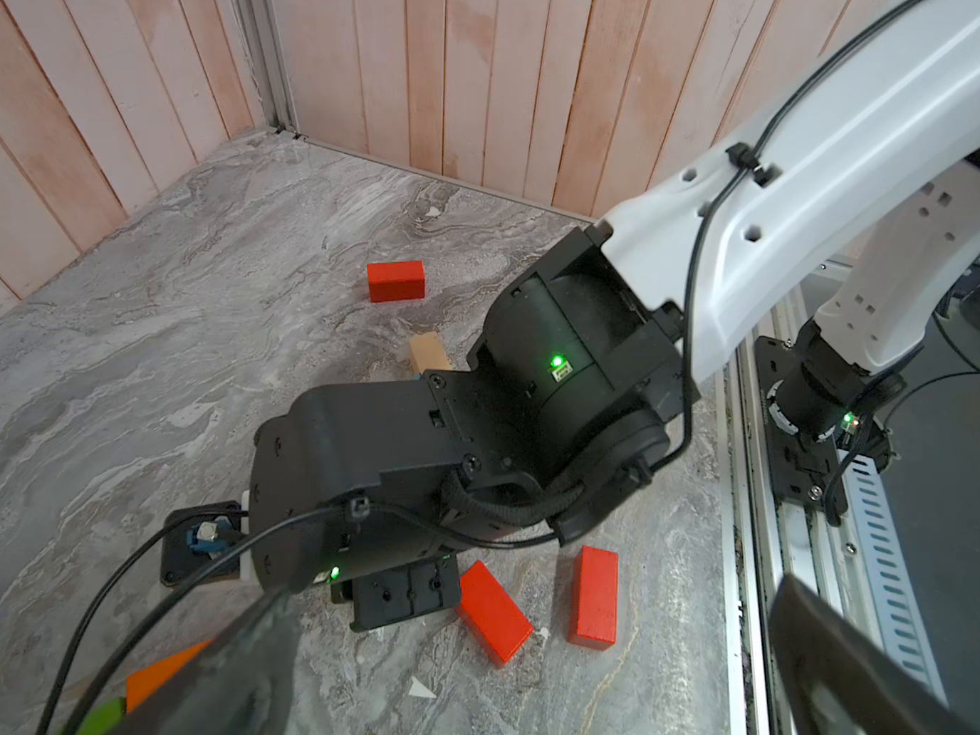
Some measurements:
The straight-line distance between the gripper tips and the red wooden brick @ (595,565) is 30cm.
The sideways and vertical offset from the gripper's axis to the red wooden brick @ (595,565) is 5cm right and 23cm down.
